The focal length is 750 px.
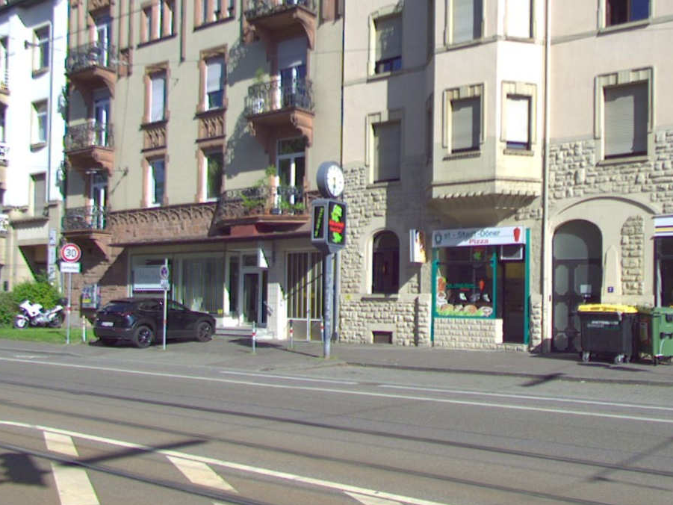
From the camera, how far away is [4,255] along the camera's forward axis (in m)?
37.8

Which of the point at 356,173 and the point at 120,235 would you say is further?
the point at 120,235

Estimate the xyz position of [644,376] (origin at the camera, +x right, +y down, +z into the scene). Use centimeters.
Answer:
(631, 247, 1485)

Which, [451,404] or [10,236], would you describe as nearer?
[451,404]

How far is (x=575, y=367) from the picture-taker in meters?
16.7

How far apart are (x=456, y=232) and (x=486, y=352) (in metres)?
3.54

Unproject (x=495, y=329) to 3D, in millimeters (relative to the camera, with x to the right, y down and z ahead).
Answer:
(4582, 2131, 21078)

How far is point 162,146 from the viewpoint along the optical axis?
31.4 metres

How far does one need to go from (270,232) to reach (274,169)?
2.26 m

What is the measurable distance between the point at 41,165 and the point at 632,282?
2879 centimetres

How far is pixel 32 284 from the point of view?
3794cm

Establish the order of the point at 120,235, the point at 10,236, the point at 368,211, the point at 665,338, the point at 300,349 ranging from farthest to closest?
the point at 10,236 → the point at 120,235 → the point at 368,211 → the point at 300,349 → the point at 665,338

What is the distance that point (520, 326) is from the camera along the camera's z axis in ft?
78.4

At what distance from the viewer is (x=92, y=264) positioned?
33.8 m

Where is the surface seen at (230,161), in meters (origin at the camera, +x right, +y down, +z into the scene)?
(-3.97, -3.31, 28.55)

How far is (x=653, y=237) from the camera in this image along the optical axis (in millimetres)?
18609

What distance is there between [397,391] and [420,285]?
29.5ft

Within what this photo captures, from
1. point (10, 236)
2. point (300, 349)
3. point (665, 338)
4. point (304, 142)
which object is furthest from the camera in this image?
point (10, 236)

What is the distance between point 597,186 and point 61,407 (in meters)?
14.6

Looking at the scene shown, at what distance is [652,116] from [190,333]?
51.5 ft

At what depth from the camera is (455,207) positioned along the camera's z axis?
2149 centimetres

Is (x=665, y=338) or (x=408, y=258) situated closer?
(x=665, y=338)

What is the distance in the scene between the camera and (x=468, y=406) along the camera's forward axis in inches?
451
